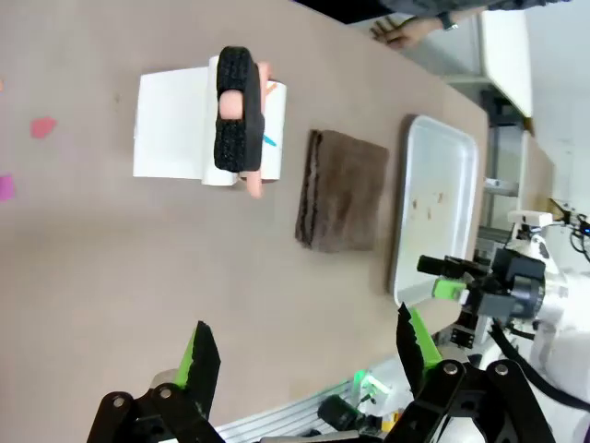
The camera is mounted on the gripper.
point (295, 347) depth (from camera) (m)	0.496
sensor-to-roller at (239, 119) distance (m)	0.197
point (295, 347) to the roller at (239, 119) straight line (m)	0.386
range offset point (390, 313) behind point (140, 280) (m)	0.328
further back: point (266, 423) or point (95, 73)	point (266, 423)
